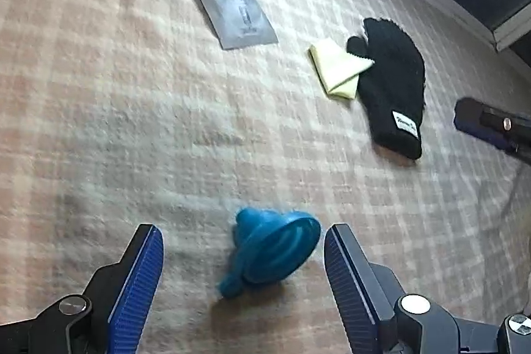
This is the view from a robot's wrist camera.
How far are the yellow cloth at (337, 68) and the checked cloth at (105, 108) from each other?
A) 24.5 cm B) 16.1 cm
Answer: A
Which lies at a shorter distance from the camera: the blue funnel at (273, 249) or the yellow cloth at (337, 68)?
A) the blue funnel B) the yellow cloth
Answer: A
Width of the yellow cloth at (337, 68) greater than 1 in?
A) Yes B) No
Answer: A
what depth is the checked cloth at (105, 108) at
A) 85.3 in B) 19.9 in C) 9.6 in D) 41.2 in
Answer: C
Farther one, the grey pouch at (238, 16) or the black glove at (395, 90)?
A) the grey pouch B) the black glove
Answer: B
